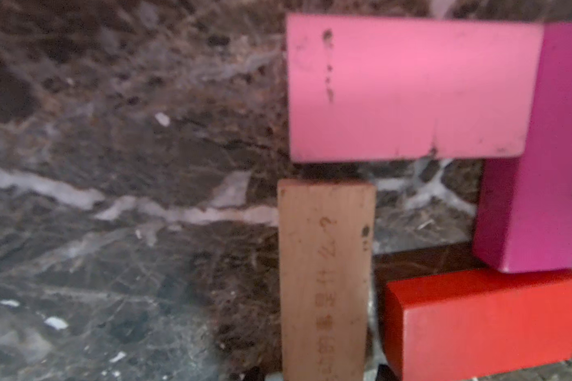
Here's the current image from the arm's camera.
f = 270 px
How far does the TCP still need to travel forward to reach the level of the pink block at 400,88 (centimeters)? Number only.
Answer: 0.7
How far from the tips of my gripper is the red block at 476,322 (centimeters)? Number only.
Answer: 5.5
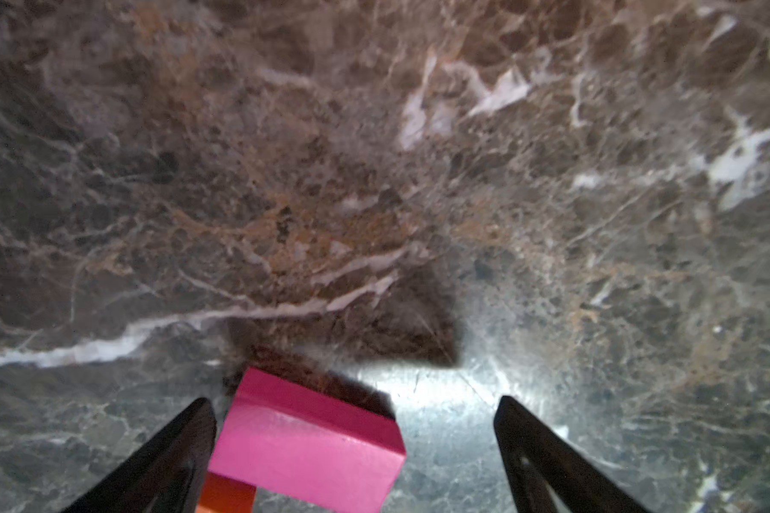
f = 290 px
How far from the tips of my gripper is the pink block at 300,444 (centimeters)? Number only.
Answer: 1.8
